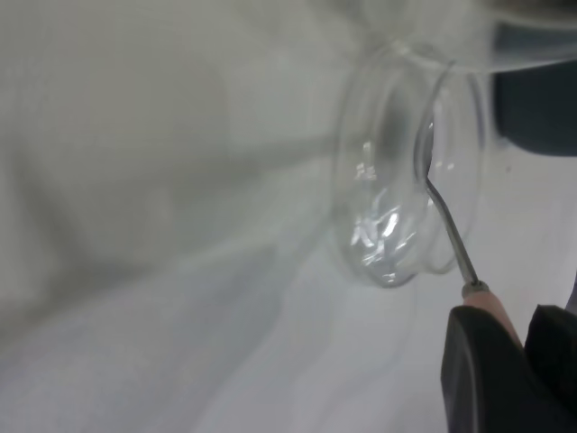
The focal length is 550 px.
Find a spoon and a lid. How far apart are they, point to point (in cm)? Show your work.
Spoon: pixel (446, 221), depth ≈ 27.8 cm
Lid: pixel (397, 170), depth ≈ 21.8 cm
Difference across the image ≈ 4.1 cm
Depth difference = 27.8 − 21.8 = 6.0 cm
Total distance = √(difference across the image² + depth difference²) = √(4.1² + 6.0²) = 7.3 cm
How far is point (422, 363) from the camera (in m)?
0.29
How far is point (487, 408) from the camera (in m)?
0.09
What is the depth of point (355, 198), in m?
0.19
